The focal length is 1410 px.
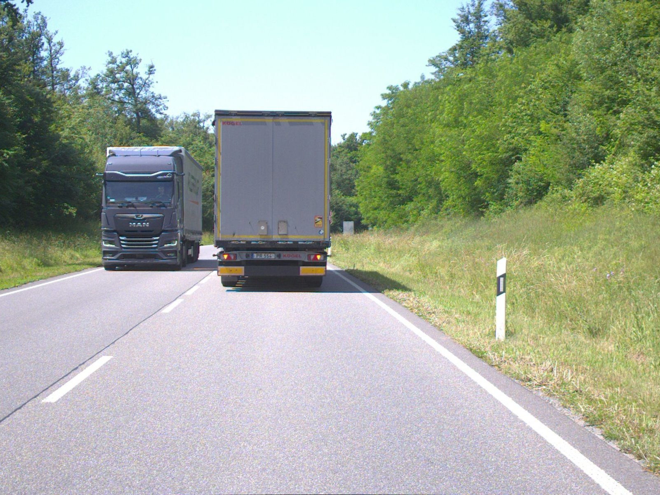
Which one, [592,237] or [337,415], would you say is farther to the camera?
[592,237]

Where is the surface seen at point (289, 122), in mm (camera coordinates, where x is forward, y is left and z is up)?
(34992, 996, 3069)

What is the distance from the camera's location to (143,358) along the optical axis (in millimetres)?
15689

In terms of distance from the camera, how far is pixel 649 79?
37676 millimetres

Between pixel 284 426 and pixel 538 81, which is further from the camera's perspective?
pixel 538 81

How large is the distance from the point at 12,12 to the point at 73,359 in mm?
60592

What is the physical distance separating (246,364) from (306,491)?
7311 millimetres

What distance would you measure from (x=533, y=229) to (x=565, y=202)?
166 cm

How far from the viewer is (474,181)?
62.8m

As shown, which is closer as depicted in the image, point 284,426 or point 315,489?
point 315,489

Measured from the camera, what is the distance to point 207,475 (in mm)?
8549

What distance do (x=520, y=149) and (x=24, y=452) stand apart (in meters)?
50.1

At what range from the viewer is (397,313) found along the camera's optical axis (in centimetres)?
2429

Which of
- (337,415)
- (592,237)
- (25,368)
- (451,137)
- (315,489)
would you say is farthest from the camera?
(451,137)

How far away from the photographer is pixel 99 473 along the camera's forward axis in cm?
860

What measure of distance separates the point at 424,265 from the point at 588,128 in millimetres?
8678

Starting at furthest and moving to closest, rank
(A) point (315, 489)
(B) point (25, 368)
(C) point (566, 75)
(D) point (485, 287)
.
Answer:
(C) point (566, 75)
(D) point (485, 287)
(B) point (25, 368)
(A) point (315, 489)

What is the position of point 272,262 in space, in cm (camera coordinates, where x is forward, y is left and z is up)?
(3152, 128, -32)

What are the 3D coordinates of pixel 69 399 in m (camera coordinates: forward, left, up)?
(12.12, 2.24, -1.30)

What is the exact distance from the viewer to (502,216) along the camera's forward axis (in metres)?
56.7

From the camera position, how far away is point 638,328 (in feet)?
55.5

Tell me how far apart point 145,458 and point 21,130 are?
54305 millimetres

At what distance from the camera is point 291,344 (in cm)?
1773
